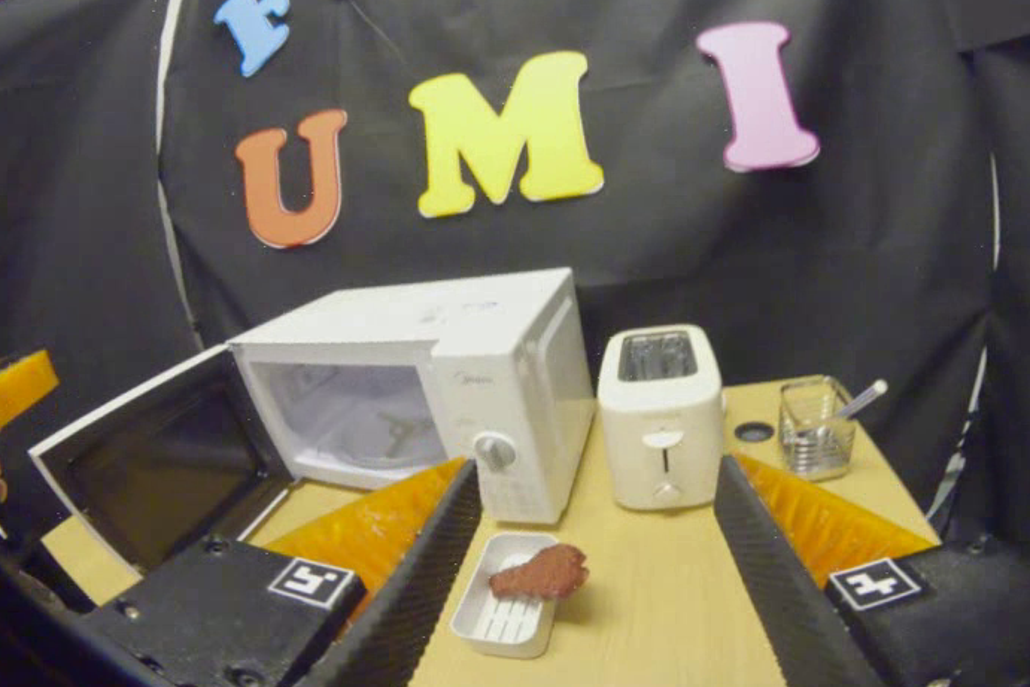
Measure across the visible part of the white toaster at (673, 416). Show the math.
Real span ~ 12.2 cm
Opposite edges: (601, 422), (723, 412)
Span in pixels = sqrt((723 - 601)**2 + (422 - 412)**2) = 122 px
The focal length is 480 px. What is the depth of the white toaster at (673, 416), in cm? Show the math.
Depth = focal length * real span / span in pixels = 480 * 12.2 / 122 = 48.0 cm
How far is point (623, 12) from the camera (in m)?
0.754
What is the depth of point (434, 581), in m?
0.089
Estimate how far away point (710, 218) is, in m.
0.788
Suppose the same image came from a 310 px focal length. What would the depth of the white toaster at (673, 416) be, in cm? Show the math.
Depth = focal length * real span / span in pixels = 310 * 12.2 / 122 = 31.0 cm
